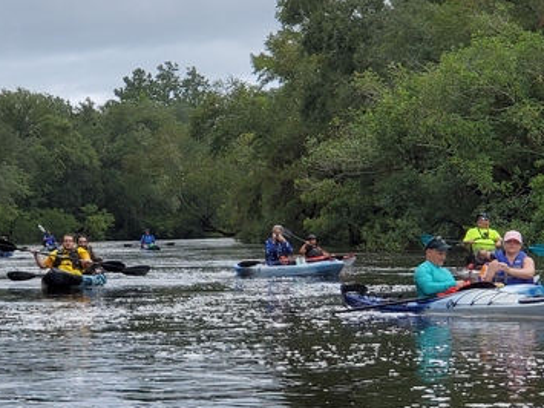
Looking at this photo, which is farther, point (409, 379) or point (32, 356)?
point (32, 356)

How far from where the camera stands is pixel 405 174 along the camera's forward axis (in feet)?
221

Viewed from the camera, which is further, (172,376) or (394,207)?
(394,207)

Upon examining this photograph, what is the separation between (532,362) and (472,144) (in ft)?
158

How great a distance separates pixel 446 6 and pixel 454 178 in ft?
38.9

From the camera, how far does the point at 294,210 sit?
3140 inches

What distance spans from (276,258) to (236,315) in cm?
1445

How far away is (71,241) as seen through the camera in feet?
108

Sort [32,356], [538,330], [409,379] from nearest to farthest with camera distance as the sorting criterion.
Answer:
[409,379], [32,356], [538,330]

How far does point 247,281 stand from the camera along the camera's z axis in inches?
1442

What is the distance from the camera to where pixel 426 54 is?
7221 cm

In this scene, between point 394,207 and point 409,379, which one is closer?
point 409,379

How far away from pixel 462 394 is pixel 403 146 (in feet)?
174

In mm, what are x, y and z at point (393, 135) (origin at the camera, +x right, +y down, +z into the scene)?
(4937, -2780, 65469)

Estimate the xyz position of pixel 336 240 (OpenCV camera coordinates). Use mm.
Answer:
(3137, 1766, 77943)

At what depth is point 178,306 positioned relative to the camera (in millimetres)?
26819

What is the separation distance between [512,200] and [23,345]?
1826 inches

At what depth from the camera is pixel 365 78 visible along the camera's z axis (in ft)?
227

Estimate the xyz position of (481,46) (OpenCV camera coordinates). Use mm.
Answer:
(8350, -6251, 64130)

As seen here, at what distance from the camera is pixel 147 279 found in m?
38.6

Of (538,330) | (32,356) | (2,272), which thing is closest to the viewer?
(32,356)

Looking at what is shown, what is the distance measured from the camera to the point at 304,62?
77001 millimetres

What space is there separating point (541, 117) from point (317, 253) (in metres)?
25.6
